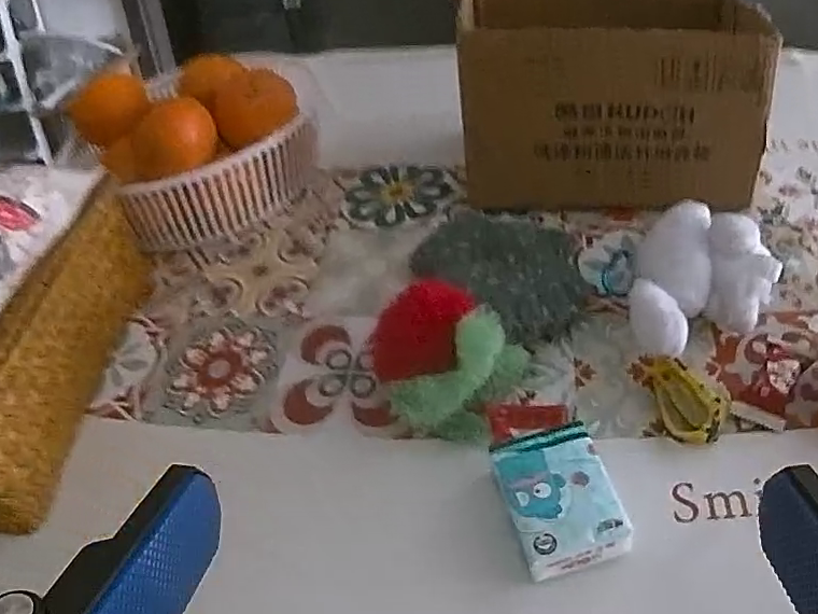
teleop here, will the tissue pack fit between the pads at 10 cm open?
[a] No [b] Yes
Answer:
b
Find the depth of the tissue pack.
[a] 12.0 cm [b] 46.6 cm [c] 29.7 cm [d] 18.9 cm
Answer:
c
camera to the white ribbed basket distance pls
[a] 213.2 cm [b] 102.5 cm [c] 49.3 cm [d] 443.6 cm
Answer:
c
